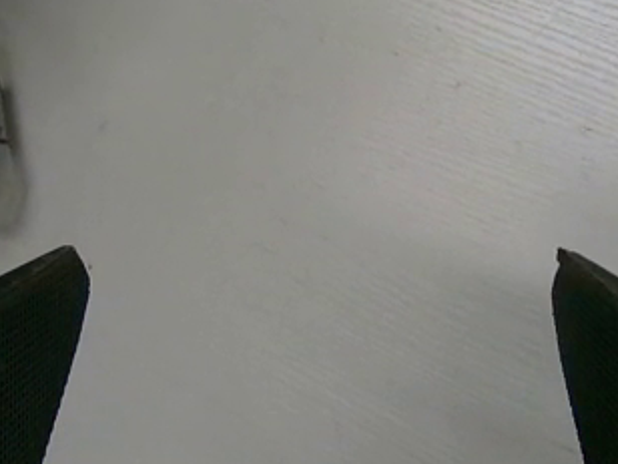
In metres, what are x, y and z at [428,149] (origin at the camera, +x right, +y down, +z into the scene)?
(0.060, -0.041, 0.387)

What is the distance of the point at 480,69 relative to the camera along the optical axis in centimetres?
37.7

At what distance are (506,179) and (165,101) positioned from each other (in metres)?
0.193

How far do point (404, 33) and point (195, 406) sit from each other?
0.227 m

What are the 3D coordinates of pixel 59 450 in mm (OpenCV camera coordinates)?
(-143, 125, 467)

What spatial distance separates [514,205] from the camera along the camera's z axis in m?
0.372

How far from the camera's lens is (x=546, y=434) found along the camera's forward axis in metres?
0.368

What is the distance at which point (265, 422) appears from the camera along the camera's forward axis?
42.0 cm

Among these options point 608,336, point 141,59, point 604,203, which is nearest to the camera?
point 608,336

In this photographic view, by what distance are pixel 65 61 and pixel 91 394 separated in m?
0.193

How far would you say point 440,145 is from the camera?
385 millimetres

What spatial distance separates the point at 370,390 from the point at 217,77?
0.184 meters

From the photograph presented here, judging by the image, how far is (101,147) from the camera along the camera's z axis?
0.454m

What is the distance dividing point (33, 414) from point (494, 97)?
294 millimetres

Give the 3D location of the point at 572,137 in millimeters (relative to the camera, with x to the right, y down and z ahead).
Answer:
(124, -44, 362)

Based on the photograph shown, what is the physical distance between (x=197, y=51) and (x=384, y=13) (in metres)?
0.107

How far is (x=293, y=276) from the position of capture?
413 millimetres

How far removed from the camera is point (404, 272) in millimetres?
392

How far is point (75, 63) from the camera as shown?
1.509 feet

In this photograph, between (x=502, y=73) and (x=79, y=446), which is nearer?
(x=502, y=73)

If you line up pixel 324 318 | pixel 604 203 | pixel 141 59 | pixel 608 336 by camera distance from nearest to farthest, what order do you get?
pixel 608 336 < pixel 604 203 < pixel 324 318 < pixel 141 59

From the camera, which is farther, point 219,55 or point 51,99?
point 51,99
